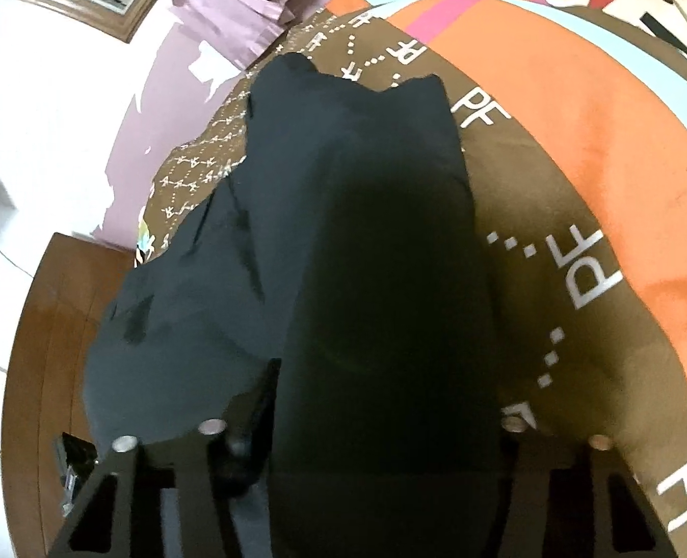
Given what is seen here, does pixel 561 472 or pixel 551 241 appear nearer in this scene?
pixel 561 472

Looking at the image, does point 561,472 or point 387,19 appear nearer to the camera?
point 561,472

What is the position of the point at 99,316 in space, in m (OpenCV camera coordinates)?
(-0.945, 0.136, 0.931)

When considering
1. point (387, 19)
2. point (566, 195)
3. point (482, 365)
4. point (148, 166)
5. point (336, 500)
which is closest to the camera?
point (336, 500)

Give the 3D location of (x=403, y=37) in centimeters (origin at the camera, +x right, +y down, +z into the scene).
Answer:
(4.5, -19.4, 19.1)

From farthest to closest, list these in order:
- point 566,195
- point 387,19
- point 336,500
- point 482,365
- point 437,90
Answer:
point 387,19 → point 437,90 → point 566,195 → point 482,365 → point 336,500

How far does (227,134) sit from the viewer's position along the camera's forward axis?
0.653 m

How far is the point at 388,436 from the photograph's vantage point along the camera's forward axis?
63mm

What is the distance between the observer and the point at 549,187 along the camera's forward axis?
10.4 centimetres

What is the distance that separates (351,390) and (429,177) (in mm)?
86

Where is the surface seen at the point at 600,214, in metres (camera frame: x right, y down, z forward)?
(0.096, -0.025, 0.086)

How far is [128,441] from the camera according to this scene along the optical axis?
0.068 meters

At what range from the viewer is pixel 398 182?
0.113 m

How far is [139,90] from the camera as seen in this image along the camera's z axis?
0.721 meters

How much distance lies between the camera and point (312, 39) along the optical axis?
0.293 m

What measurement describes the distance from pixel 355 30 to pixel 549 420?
33.8cm

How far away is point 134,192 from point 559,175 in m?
1.350

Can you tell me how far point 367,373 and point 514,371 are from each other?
0.059 metres

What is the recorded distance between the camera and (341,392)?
0.234 feet

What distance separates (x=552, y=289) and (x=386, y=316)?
64 mm

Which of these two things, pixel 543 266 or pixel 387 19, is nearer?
pixel 543 266

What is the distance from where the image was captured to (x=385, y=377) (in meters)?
0.073

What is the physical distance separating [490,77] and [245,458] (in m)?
0.203
